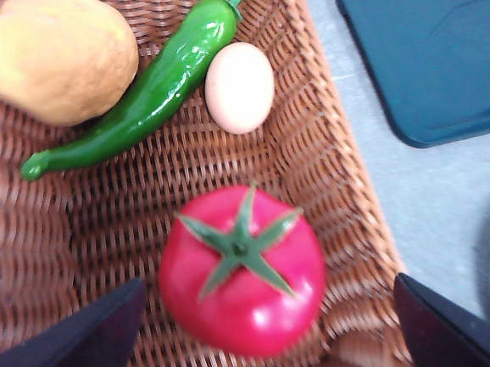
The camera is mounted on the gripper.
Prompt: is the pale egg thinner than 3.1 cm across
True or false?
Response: false

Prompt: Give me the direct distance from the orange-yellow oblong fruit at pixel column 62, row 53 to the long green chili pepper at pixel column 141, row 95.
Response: 5.3 cm

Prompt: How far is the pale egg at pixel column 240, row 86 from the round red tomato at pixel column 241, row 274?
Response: 11.9 cm

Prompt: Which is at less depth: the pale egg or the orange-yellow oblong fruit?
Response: the orange-yellow oblong fruit

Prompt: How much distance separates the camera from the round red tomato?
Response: 16.7 cm

